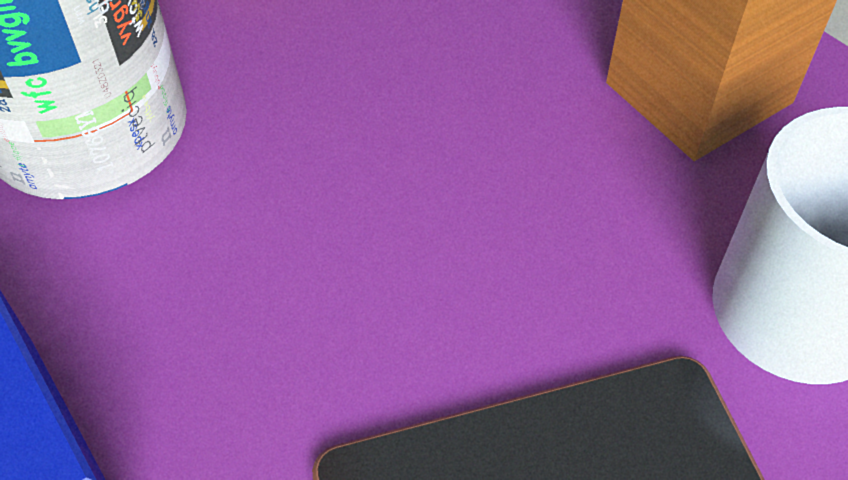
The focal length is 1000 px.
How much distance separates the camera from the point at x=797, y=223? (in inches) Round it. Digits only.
12
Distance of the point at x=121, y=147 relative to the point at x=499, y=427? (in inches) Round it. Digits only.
7
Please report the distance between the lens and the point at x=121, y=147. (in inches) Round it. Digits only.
16
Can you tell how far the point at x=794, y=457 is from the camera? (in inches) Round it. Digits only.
14
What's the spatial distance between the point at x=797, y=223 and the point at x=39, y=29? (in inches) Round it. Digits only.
10
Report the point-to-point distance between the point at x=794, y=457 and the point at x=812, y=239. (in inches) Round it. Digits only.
3
